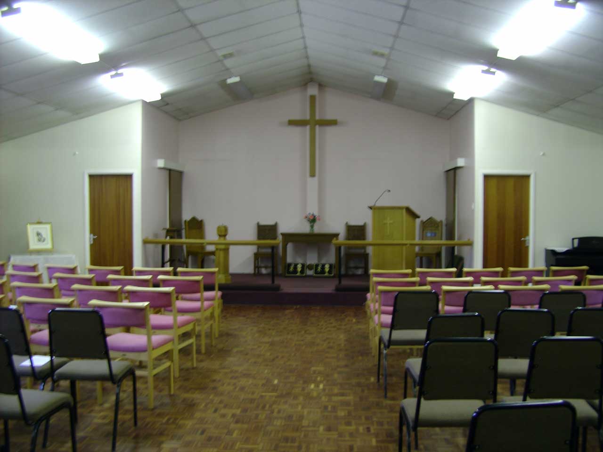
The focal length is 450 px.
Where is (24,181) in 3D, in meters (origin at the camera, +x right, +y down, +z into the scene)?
(-4.95, -0.79, 8.09)

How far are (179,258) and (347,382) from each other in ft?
20.3

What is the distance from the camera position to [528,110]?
7617mm

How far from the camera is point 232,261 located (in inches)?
391

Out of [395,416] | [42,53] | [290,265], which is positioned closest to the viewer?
[395,416]

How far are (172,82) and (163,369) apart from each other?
17.2ft

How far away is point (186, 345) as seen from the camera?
4453 mm

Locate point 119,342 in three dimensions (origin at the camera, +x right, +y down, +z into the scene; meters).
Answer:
(-1.32, 0.84, 3.28)

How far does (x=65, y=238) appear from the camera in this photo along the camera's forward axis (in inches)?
318

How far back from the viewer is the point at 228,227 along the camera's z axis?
32.7 feet

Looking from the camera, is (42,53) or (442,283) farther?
(42,53)

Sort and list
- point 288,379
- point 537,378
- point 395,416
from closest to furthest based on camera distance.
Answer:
1. point 537,378
2. point 395,416
3. point 288,379

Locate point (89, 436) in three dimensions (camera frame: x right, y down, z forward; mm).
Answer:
(-1313, 1307, 2805)

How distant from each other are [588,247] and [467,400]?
6036mm

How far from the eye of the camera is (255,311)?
6562 millimetres

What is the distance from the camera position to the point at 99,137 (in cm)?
798

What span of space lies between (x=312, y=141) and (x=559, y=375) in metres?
8.00

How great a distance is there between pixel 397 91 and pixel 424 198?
2.37m

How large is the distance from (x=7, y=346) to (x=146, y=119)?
670 centimetres

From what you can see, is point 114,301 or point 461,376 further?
point 114,301

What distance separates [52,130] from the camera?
804 centimetres

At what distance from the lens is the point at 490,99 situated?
25.0 ft

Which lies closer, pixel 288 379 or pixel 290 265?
pixel 288 379
